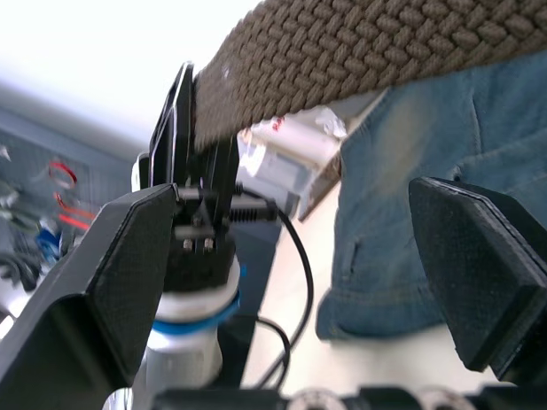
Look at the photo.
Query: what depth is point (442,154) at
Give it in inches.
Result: about 13.7 in
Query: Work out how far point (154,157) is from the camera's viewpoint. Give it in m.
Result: about 0.180 m
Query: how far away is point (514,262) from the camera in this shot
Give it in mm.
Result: about 60 mm
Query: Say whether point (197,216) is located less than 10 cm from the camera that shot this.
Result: no
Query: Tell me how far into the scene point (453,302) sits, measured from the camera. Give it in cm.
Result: about 7.9 cm
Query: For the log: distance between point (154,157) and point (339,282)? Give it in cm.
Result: about 32.6 cm
